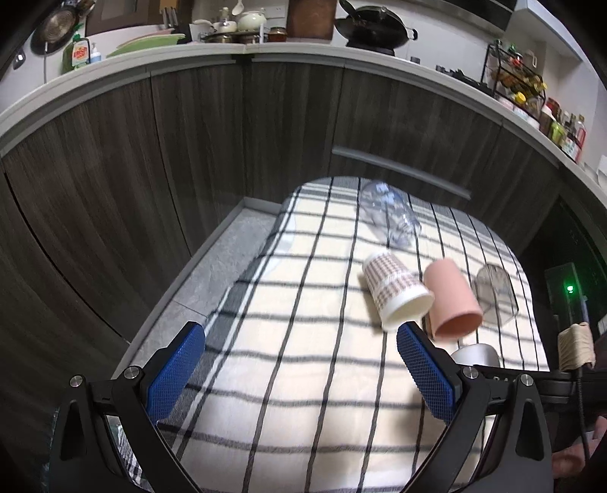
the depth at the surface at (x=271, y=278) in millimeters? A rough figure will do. The camera is separated from the surface at (x=271, y=278) by 319 millimeters.
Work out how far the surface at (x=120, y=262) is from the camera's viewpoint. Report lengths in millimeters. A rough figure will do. The range from the camera to the surface at (x=120, y=262) is 481 millimeters.
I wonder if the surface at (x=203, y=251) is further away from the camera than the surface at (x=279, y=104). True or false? true
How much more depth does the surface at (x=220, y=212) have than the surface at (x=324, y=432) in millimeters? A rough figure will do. The surface at (x=220, y=212) is farther from the camera than the surface at (x=324, y=432) by 759 millimeters.
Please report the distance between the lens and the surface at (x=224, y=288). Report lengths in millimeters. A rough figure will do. From where the picture was taken, the surface at (x=224, y=288) is about 872 millimeters away.
